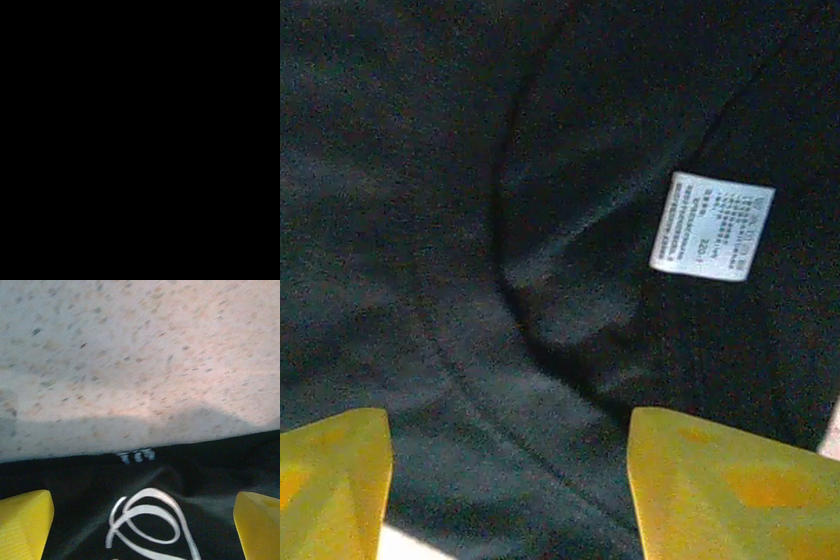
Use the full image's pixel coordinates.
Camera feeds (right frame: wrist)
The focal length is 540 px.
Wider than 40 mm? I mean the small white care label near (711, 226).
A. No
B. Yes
A

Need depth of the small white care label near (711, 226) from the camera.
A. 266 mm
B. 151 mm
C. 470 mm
B

